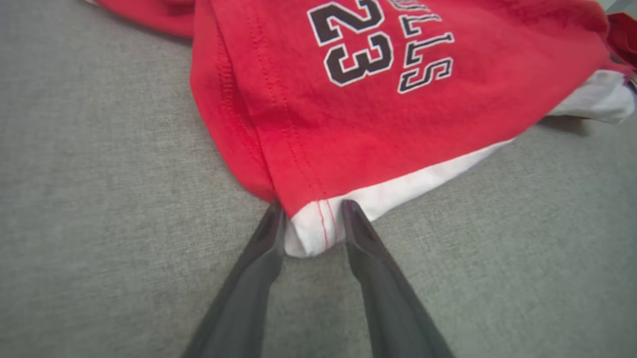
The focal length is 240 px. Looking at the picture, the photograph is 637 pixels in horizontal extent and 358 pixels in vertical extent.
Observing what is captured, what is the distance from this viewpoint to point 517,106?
127mm

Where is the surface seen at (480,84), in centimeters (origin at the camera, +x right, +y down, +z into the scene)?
(8.4, -5.5, 12.5)

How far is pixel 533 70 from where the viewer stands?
5.12 inches

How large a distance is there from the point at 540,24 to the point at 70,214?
0.878 ft

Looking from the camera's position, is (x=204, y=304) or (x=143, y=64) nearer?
(x=204, y=304)

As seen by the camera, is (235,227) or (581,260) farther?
(581,260)

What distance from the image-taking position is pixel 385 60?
0.11 meters

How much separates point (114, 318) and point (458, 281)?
0.443ft

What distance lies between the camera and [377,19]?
0.11 m

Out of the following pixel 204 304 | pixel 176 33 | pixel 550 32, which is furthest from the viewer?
pixel 550 32

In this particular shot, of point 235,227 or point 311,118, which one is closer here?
point 235,227

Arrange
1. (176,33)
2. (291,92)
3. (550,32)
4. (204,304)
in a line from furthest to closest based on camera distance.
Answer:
(550,32) → (176,33) → (291,92) → (204,304)

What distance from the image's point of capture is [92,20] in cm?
12.6

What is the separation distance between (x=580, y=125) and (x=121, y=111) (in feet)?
1.08

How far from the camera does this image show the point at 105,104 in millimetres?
104

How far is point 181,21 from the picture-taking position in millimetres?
125

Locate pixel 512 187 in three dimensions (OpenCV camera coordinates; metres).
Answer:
(0.117, -0.001, 0.146)

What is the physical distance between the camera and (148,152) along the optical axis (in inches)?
3.88

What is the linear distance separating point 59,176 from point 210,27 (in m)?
0.08

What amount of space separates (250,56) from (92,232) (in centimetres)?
8.9

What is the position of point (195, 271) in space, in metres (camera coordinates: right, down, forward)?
(-0.044, 0.029, 0.086)

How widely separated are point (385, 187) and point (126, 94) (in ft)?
0.42

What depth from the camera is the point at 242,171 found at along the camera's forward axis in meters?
0.10
